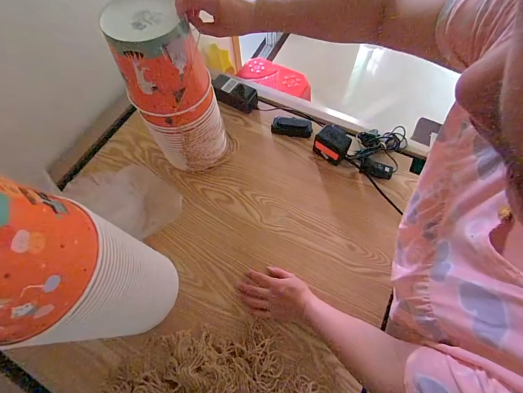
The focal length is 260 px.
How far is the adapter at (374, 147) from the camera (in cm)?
67.0
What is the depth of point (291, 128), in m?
0.695
